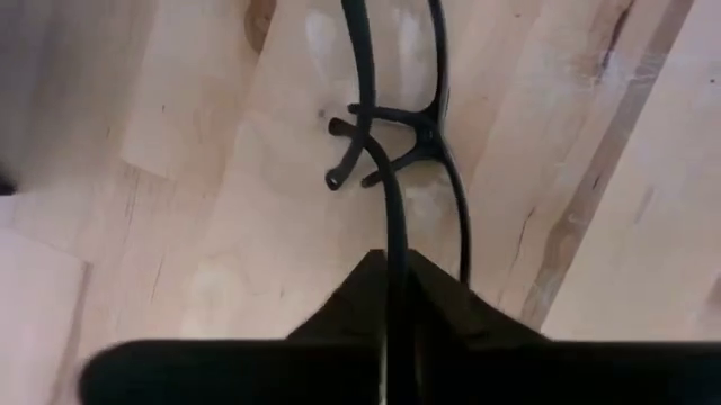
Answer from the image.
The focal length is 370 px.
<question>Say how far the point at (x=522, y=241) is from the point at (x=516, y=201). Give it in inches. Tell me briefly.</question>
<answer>approx 0.6 in</answer>
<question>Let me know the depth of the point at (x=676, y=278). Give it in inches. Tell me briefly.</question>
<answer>It's 5.0 in away.</answer>
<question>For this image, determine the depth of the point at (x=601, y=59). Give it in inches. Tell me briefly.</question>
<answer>The depth is 4.8 in.</answer>
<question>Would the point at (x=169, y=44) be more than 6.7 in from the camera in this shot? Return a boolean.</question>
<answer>False</answer>
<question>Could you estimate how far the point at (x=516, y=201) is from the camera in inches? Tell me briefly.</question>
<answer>It's 5.1 in away.</answer>
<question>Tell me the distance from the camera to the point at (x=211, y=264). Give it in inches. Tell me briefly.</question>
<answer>Around 5.6 in.</answer>
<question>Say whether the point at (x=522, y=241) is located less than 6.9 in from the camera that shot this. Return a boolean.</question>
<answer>True</answer>
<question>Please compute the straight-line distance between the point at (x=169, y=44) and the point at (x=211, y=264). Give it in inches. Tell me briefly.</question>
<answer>About 3.3 in, straight-line.</answer>
